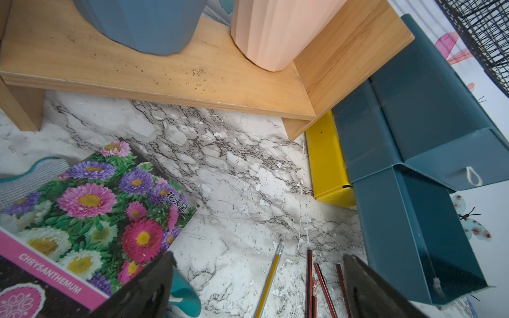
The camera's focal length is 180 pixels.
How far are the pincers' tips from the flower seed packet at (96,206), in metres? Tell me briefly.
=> The fingertips are 0.158 meters from the flower seed packet at (96,206).
